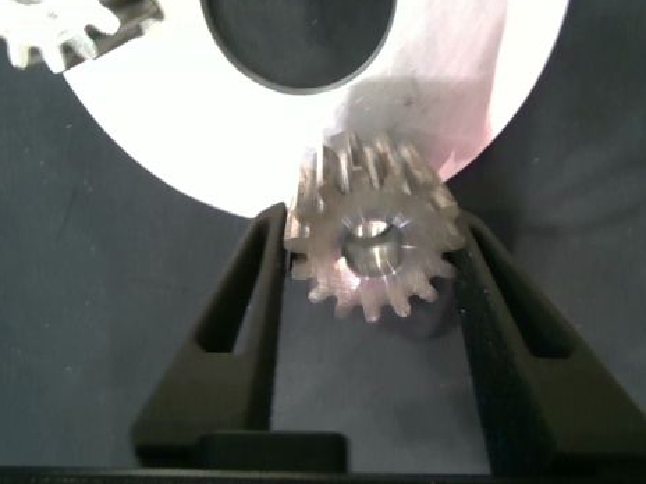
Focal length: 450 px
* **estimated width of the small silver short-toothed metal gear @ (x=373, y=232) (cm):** 3.7
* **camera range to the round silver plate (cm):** 13.9
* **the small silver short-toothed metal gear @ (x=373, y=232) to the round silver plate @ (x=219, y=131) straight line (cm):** 6.1
